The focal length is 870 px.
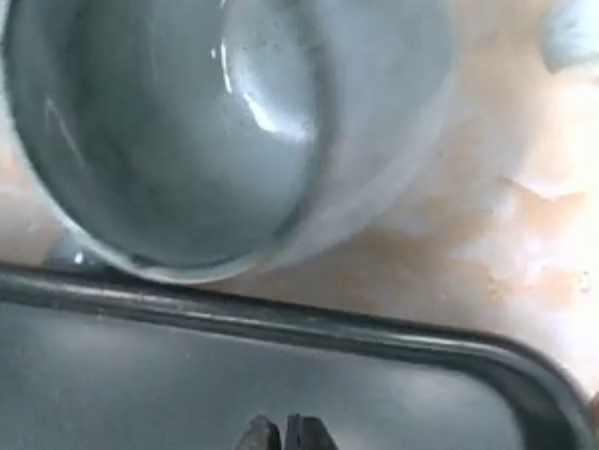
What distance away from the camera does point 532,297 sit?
0.263 metres

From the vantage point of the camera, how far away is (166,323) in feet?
0.819

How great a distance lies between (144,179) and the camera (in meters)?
0.218

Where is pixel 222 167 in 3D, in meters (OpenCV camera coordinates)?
(-0.021, -0.015, 0.235)

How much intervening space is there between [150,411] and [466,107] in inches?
5.17

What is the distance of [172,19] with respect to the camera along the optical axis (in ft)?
0.765

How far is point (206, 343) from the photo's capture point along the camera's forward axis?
255mm

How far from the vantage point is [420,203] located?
0.866ft

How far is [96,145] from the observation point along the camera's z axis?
21.2cm

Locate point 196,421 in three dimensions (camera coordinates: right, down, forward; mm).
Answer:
(-31, 59, 256)

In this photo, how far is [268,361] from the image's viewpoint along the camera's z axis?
25.4 cm

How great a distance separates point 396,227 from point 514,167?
4.0 centimetres

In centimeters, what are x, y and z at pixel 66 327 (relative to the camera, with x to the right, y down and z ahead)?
(-6.9, 3.1, 25.6)

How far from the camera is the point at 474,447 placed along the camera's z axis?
0.253m
